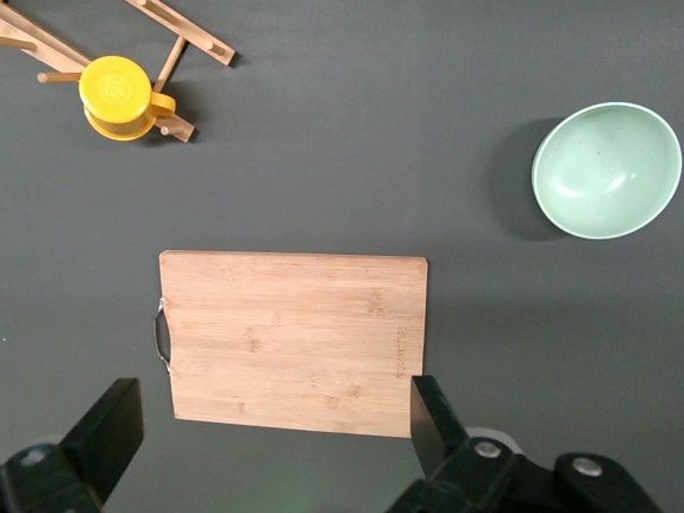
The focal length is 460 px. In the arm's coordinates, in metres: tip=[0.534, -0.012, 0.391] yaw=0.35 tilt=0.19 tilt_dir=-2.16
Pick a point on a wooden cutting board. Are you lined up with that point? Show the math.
Wooden cutting board: pixel (288, 341)
Where the gripper would land: (349, 218)
Gap right in the image ≈ -0.076 m
Gap up in the image ≈ -0.155 m
Image right, in the arm's axes = (cos(yaw), sin(yaw)) = (cos(0.35), sin(0.35)) = (0.939, 0.343)
Image up, in the arm's axes = (-sin(yaw), cos(yaw)) = (-0.343, 0.939)
Move = gap right × image right + gap up × image up = -0.076 × (0.939, 0.343) + (-0.155) × (-0.343, 0.939) = (-0.018, -0.172) m
Target = tip + move = (0.534, -0.012) + (-0.018, -0.172) = (0.516, -0.184) m
Length of the move = √((-0.018)² + (-0.172)²) = 0.173 m
Lined up (within 0.02 m)? 0.173 ≥ 0.02, so no
